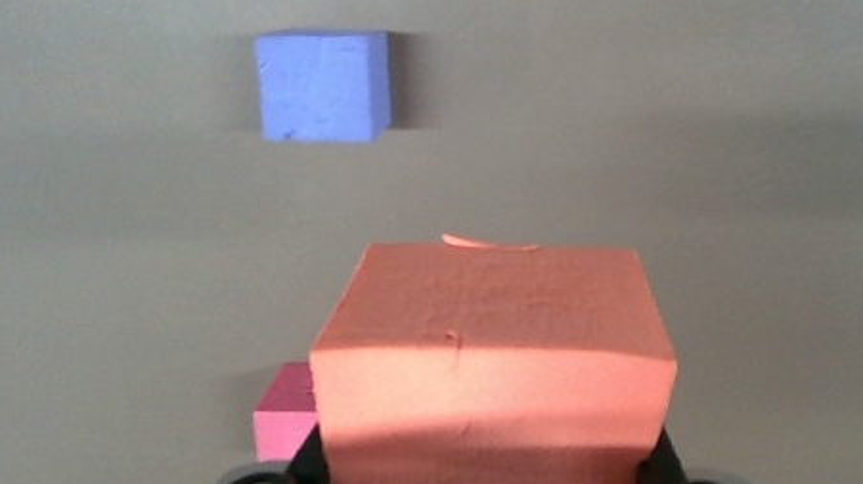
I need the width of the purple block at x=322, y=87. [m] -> 0.075 m
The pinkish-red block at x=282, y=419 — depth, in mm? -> 460 mm
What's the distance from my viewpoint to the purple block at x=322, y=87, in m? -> 0.408 m
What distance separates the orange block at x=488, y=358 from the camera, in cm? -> 12.3 cm
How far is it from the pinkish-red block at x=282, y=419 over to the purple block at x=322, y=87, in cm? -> 21.2 cm
